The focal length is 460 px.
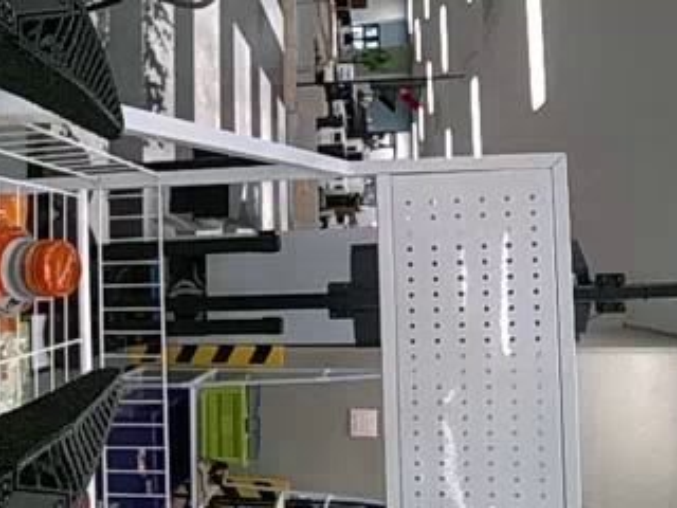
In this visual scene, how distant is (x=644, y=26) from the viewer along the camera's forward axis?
2621mm

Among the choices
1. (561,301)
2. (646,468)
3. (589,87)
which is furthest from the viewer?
(589,87)

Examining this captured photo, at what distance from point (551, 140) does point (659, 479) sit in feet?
8.792

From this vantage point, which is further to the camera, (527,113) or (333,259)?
(527,113)

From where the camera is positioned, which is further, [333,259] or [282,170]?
[333,259]

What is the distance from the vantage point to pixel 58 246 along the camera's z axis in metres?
0.285

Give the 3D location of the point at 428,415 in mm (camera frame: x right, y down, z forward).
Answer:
(92, 168, 484)

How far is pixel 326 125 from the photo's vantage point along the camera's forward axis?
30.226 feet

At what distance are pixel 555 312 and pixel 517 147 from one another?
466.0cm

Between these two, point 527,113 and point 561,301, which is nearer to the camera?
point 561,301

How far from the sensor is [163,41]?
2.738m

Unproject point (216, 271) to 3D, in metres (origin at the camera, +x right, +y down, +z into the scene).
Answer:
(-0.592, 0.087, 2.185)

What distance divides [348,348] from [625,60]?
2.368m

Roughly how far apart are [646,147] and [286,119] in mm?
4808

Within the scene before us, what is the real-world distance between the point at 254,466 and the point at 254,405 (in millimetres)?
430

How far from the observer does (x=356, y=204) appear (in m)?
9.451

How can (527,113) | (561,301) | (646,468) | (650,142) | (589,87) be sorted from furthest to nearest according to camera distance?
(527,113)
(589,87)
(650,142)
(646,468)
(561,301)

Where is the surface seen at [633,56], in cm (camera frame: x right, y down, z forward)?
(167.3, -112.8, 270.9)

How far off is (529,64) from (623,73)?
1.686 metres

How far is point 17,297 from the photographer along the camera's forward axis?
0.281 meters

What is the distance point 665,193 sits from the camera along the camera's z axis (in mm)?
2439

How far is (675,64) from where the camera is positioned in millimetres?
2361

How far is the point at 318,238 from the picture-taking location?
213.0 cm
